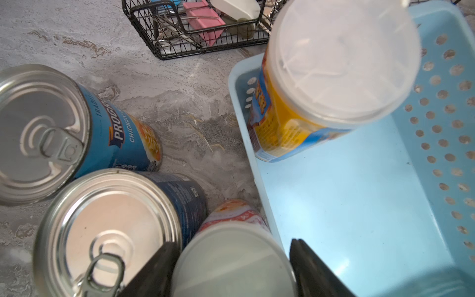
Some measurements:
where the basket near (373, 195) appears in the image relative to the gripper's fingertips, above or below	above
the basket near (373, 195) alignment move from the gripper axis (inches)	6.8 right / 1.9 down
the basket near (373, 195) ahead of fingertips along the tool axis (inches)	3.8
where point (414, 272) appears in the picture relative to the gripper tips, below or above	below
